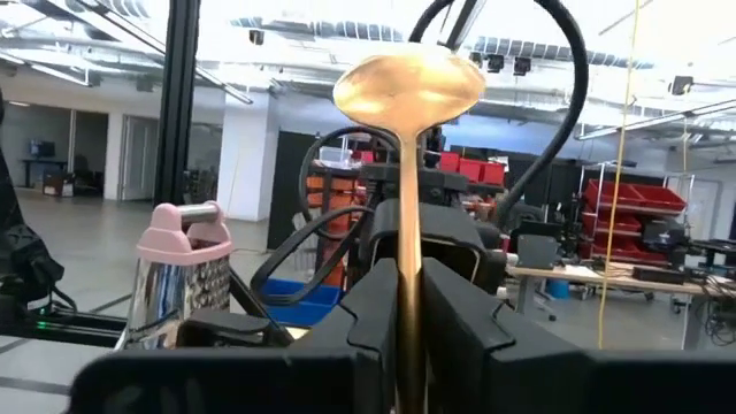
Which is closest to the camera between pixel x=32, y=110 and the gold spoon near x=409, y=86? the gold spoon near x=409, y=86
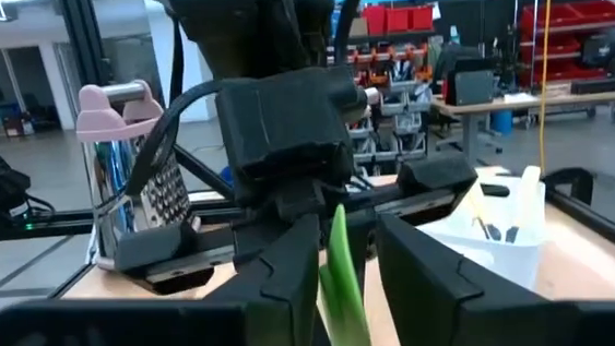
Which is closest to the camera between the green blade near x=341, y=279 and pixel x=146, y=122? the green blade near x=341, y=279
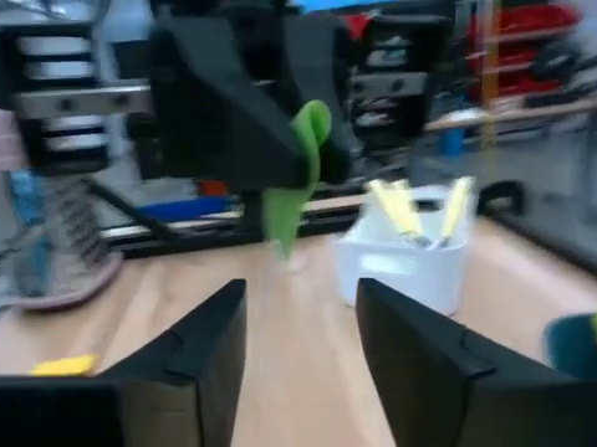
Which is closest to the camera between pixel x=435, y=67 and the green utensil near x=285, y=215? the green utensil near x=285, y=215
